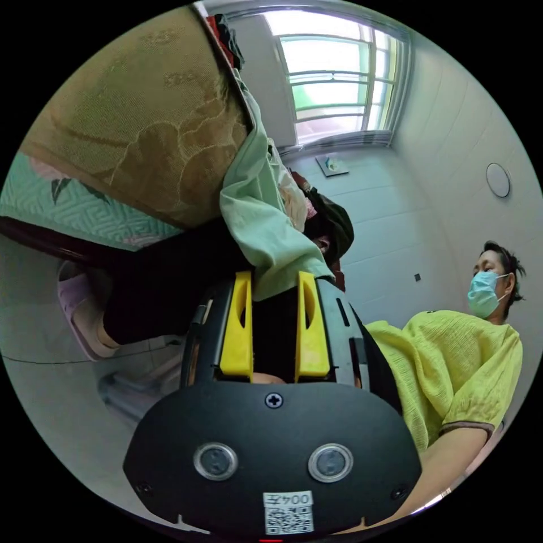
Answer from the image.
Prompt: which of the spot at pixel (399, 301) and the spot at pixel (312, 180) does the camera see from farther away
Response: spot at pixel (312, 180)

Prompt: the spot at pixel (154, 232) or the spot at pixel (347, 220) nearer to camera
Response: spot at pixel (154, 232)

Prompt: what depth is the spot at pixel (360, 264) at
(in feet)
Response: 6.6

Prompt: camera-to-spot at pixel (302, 154) minus camera-to-spot at pixel (382, 180)? (in feet)
Response: 1.0

Prompt: Can you estimate how far the spot at pixel (382, 180) is from the spot at pixel (302, 154)? (in feet)
Response: 4.6

